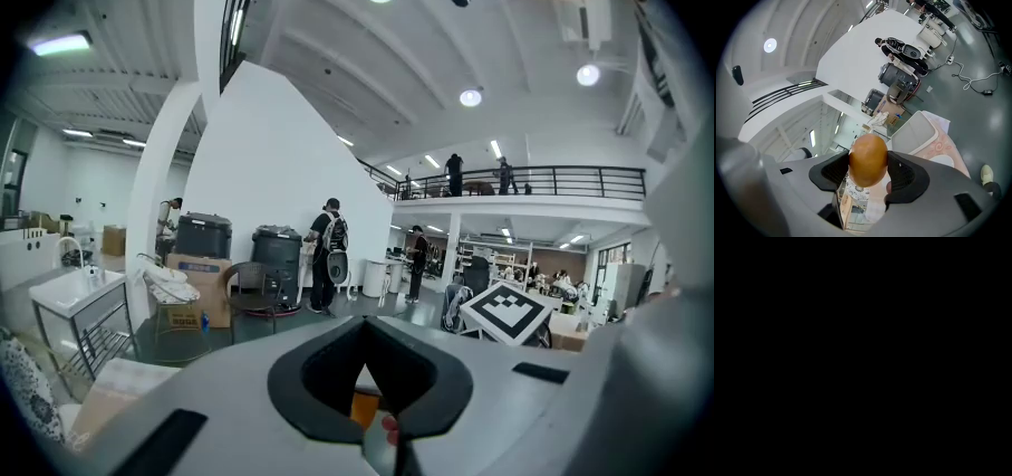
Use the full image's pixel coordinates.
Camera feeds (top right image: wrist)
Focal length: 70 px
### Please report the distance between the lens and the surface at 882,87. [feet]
Approximately 7 ft.

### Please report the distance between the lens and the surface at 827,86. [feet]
Approximately 8 ft.

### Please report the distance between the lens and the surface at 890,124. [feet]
Approximately 6 ft.

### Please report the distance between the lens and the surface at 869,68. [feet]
Approximately 7 ft.

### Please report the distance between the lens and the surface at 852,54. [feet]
Approximately 6 ft.

